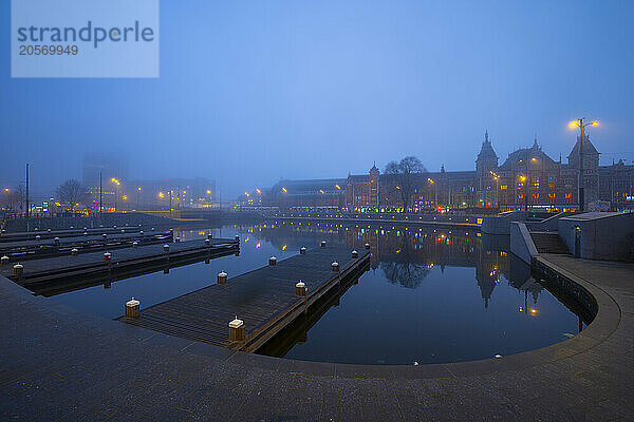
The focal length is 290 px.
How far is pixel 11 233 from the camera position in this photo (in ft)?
139

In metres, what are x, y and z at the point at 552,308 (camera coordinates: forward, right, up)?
(14.71, 11.81, -4.91)

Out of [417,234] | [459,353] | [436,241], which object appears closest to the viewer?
[459,353]

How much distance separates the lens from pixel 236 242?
36.4 m

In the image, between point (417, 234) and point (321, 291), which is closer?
point (321, 291)

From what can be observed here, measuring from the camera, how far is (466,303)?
16.0 meters

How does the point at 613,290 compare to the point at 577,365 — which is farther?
the point at 613,290

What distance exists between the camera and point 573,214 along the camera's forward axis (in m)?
31.3

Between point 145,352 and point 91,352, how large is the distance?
140cm

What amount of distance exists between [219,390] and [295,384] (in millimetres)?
1600

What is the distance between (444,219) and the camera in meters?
66.9

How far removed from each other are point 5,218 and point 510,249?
7249cm

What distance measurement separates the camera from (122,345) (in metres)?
8.30

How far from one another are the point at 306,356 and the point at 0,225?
56230 mm

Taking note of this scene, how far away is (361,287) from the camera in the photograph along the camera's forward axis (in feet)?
64.6

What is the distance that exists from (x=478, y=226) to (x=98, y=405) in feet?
206

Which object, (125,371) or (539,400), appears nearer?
(539,400)

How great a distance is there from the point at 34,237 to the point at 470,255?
53.9 m

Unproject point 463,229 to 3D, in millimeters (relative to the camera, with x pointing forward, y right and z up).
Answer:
(56906, 28442, -3594)

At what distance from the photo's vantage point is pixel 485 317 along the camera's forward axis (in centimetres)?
1405

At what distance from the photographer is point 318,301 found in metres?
16.5

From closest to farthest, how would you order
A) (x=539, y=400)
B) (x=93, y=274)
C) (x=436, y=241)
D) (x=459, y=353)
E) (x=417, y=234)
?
(x=539, y=400)
(x=459, y=353)
(x=93, y=274)
(x=436, y=241)
(x=417, y=234)

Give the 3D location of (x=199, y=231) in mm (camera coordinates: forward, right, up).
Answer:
(62406, -25110, -4391)
